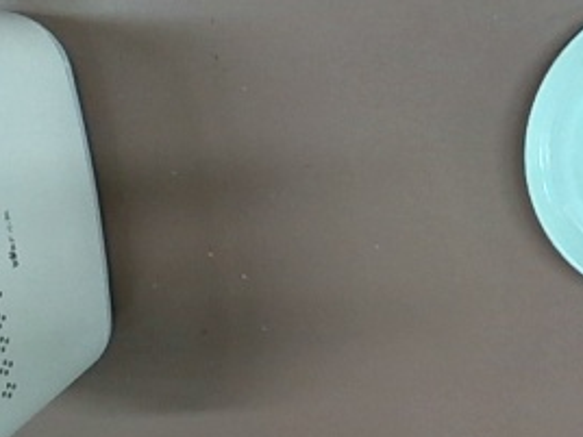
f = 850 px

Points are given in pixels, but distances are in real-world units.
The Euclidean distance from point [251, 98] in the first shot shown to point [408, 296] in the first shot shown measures 0.168m.
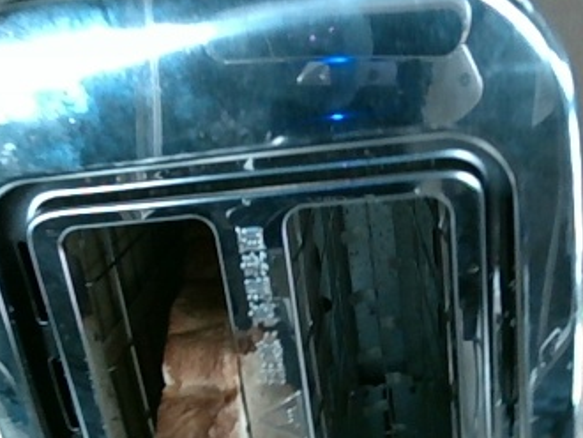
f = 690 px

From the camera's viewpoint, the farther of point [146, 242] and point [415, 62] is point [146, 242].
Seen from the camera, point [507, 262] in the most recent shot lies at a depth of 0.148m.
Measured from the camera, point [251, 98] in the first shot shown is 0.561m away.
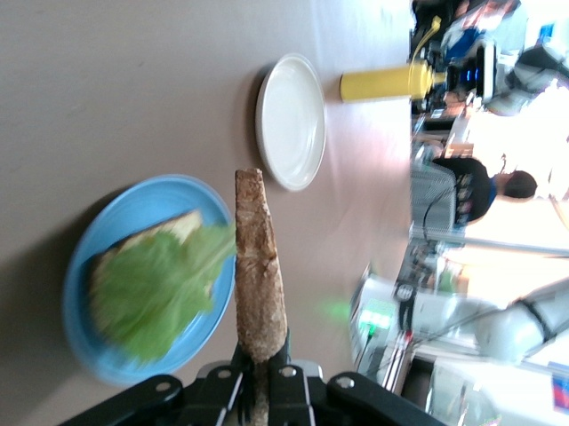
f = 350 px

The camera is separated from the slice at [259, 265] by 0.139m.
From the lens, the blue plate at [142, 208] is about 0.331m away.
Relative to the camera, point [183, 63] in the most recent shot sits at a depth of 0.366m.
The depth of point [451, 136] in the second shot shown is 0.140m.
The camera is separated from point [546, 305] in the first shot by 0.549m.
